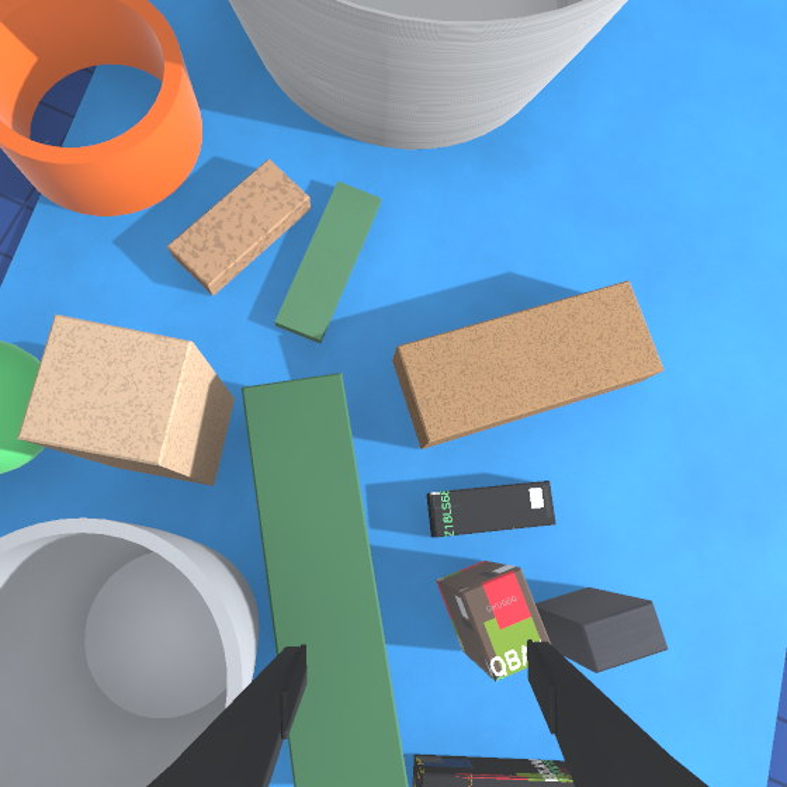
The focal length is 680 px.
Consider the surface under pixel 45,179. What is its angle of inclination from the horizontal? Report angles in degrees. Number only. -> 90
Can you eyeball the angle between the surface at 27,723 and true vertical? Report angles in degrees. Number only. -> 4
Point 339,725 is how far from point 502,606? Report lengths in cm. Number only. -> 7.0
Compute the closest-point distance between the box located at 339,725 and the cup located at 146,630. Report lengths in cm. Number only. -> 0.7
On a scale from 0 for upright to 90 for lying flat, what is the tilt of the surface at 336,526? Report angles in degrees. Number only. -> 90
